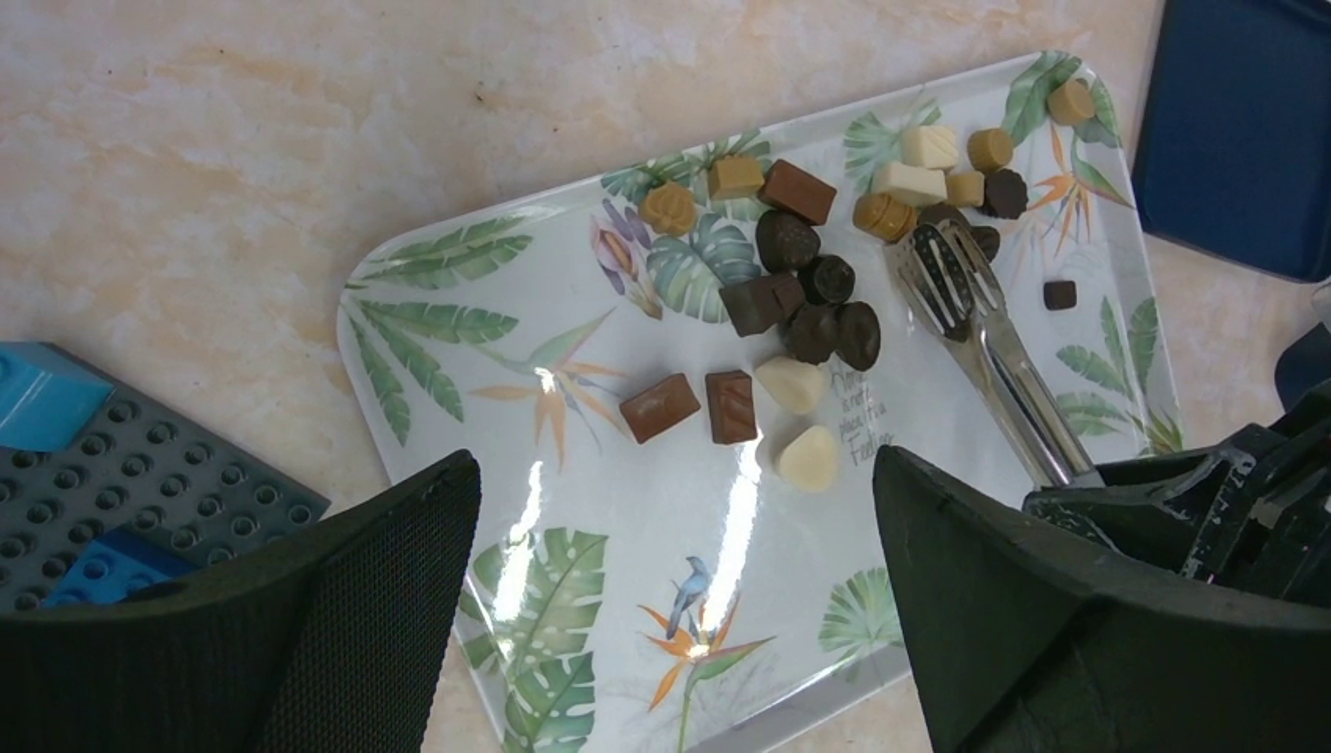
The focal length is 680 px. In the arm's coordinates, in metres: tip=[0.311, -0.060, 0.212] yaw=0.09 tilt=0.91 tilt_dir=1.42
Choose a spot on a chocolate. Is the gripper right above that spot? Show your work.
Chocolate: at (801, 298)
Where the gripper would land: (560, 416)
Error right in the image ≈ 0.118 m
Error up in the image ≈ 0.060 m
Image right, in the arm's axes = (cos(yaw), sin(yaw)) = (cos(0.09), sin(0.09)) = (0.996, 0.090)
Image up, in the arm's axes = (-sin(yaw), cos(yaw)) = (-0.090, 0.996)
Move = error right · image right + error up · image up = 0.118 · (0.996, 0.090) + 0.060 · (-0.090, 0.996) = (0.112, 0.070) m
Goal = tip + move = (0.311, -0.060) + (0.112, 0.070) = (0.423, 0.010) m
Length of the move = √(0.112² + 0.070²) = 0.132 m
Lined up (within 0.02 m)? 0.132 ≥ 0.02, so no
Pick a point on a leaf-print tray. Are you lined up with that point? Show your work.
Leaf-print tray: at (455, 314)
Where the gripper would land: (560, 416)
Error right in the image ≈ -0.049 m
Error up in the image ≈ 0.049 m
Image right, in the arm's axes = (cos(yaw), sin(yaw)) = (cos(0.09), sin(0.09)) = (0.996, 0.090)
Image up, in the arm's axes = (-sin(yaw), cos(yaw)) = (-0.090, 0.996)
Move = error right · image right + error up · image up = -0.049 · (0.996, 0.090) + 0.049 · (-0.090, 0.996) = (-0.053, 0.044) m
Goal = tip + move = (0.311, -0.060) + (-0.053, 0.044) = (0.258, -0.016) m
Length of the move = √((-0.053)² + 0.044²) = 0.069 m
Lined up (within 0.02 m)? 0.069 ≥ 0.02, so no
